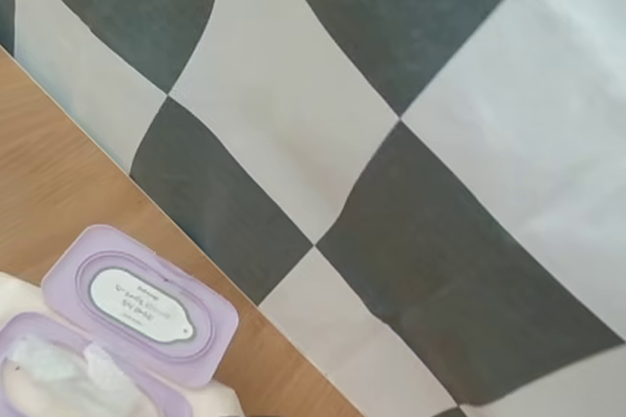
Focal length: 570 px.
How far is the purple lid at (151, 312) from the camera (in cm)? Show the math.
Physical size ≈ 11.1 cm
Edge pixels: (62, 255), (219, 357)
Apparent size = √((219 - 62)² + (357 - 255)²) = 187 px
Distance = focal length × physical size / apparent size = 570 × 11.1 / 187 = 33.8 cm
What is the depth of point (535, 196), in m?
0.266
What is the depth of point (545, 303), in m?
0.293
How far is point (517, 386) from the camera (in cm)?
34.3
